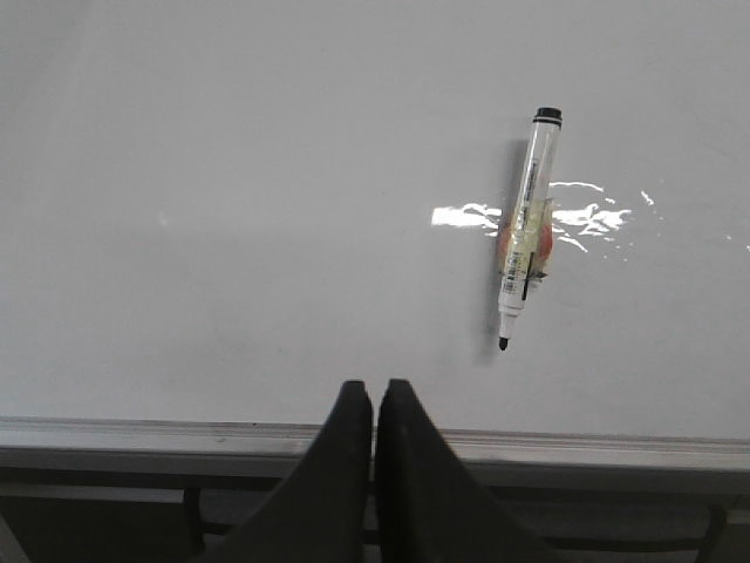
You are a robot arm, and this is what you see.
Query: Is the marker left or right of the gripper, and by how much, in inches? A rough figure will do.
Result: Right 3 inches
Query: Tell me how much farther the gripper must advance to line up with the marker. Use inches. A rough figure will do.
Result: About 8 inches
